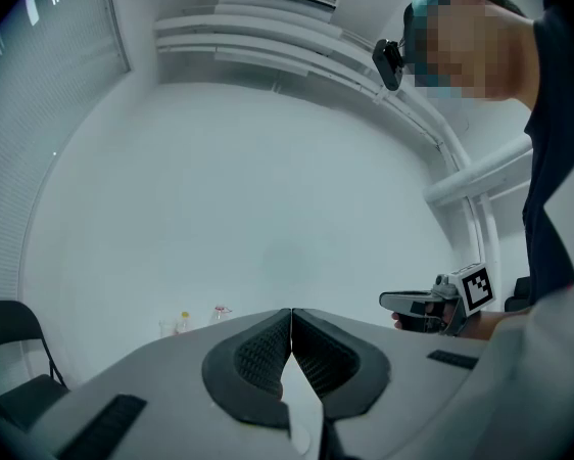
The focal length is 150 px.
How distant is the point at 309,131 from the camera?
3.508 ft

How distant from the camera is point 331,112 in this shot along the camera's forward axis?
1241 mm

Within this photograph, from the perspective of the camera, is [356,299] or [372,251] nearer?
[356,299]

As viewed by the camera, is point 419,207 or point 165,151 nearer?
point 165,151

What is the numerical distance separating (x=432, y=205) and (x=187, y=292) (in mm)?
2211

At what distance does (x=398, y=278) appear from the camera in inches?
34.88

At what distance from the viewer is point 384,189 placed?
1.097m

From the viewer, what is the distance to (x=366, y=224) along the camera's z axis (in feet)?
3.066

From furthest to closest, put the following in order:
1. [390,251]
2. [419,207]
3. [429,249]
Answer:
[419,207], [429,249], [390,251]

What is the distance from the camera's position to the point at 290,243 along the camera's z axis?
30.32 inches

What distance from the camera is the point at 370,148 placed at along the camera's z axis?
1220 millimetres

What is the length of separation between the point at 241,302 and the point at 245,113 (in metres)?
1.235

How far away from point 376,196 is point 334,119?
83.1 centimetres

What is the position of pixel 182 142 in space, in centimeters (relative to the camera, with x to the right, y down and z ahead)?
(-65.3, -54.8, 78.7)

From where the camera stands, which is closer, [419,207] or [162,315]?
[162,315]

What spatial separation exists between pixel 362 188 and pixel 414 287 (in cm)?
84.0

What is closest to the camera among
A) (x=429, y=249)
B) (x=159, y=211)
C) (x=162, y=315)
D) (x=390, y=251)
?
(x=162, y=315)

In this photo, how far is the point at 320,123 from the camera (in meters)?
1.139

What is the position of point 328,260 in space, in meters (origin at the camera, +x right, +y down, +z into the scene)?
(0.220, 0.161, 0.794)

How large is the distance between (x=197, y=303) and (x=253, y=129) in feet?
3.554

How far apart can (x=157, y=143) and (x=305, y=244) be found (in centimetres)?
111.7

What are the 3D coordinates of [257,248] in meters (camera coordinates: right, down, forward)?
(-0.139, 0.090, 0.724)

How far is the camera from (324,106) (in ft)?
4.102
